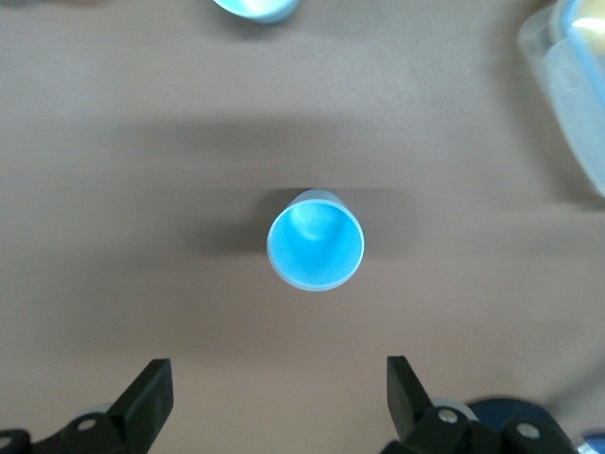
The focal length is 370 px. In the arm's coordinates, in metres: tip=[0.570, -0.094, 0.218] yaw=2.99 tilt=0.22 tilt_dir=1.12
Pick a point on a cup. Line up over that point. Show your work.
Cup: pixel (316, 243)
Where the gripper would land: (305, 220)
Error right in the picture ≈ 0.010 m
Error up in the picture ≈ -0.022 m
Picture right, in the arm's axes = (cos(yaw), sin(yaw)) = (cos(2.99), sin(2.99)) = (-0.989, 0.151)
Picture up, in the arm's axes = (-sin(yaw), cos(yaw)) = (-0.151, -0.989)
Move = error right × picture right + error up × picture up = 0.010 × (-0.989, 0.151) + (-0.022) × (-0.151, -0.989) = (-0.007, 0.023) m
New position = tip + move = (0.570, -0.094) + (-0.007, 0.023) = (0.563, -0.071) m
Distance to move = √((-0.007)² + 0.023²) = 0.024 m
Lined up already (within 0.02 m)? 0.024 ≥ 0.02, so no
